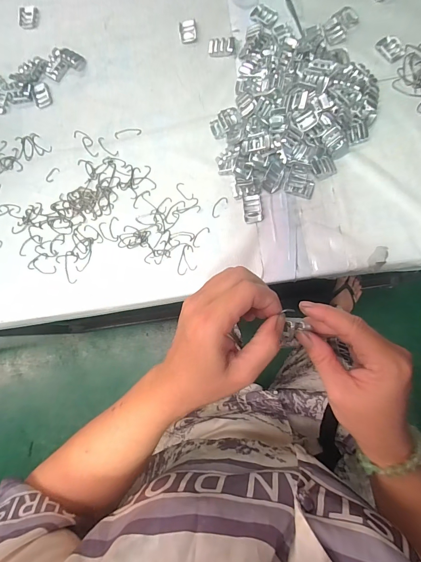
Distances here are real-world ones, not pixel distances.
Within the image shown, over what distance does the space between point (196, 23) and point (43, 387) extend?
131.5cm

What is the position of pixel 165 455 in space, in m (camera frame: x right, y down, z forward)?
(-0.051, 0.198, 0.352)

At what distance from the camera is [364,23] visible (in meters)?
0.443

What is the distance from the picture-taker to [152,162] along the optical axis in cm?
45.6

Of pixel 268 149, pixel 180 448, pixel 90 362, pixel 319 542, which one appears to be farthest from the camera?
pixel 90 362

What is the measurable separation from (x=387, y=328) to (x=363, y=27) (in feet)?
3.106

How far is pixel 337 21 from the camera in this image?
1.457ft

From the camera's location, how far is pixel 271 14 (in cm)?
46.3

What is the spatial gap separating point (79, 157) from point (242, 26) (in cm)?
31.3

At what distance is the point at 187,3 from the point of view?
0.487 meters

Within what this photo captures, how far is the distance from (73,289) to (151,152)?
0.753 feet

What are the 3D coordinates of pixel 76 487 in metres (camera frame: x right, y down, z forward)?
(-0.114, 0.176, 0.265)

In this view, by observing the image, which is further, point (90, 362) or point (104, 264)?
point (90, 362)

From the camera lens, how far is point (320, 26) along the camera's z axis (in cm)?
44.8

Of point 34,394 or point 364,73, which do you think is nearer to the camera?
point 364,73

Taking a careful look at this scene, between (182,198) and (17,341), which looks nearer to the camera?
(182,198)

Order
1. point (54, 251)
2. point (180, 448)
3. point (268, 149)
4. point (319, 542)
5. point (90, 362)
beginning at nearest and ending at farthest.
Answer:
point (319, 542)
point (180, 448)
point (268, 149)
point (54, 251)
point (90, 362)

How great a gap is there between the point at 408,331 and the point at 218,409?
0.960m

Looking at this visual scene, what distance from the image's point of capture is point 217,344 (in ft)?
0.700

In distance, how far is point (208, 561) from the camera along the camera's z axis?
18.2cm

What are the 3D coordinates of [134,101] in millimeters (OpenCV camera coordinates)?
(-116, -275, 474)

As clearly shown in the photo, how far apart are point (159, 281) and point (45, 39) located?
0.450 m

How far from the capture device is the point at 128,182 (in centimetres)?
45.5
